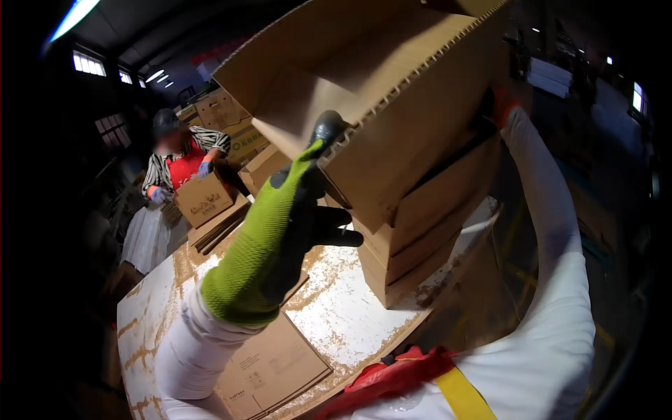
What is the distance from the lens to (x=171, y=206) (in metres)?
2.956

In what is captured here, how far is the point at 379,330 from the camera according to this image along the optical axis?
625mm

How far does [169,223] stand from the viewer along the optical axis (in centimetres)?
312.7

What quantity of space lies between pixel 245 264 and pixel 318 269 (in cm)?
79.3

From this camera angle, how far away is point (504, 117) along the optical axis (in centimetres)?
24.9

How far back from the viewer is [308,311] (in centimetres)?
73.5

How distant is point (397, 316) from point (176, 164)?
1422 mm

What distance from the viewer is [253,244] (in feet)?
0.357

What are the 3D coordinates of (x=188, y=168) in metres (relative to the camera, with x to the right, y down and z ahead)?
(-0.939, -0.223, 1.105)

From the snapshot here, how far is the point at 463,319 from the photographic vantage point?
1.293m

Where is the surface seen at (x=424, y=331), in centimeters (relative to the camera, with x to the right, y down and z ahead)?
(62.1, 90.9, 123.5)

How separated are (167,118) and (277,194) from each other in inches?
50.70

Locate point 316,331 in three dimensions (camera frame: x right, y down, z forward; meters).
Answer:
(-0.075, 0.458, 0.670)

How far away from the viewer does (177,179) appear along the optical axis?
1071 millimetres

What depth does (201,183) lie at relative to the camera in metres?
0.975
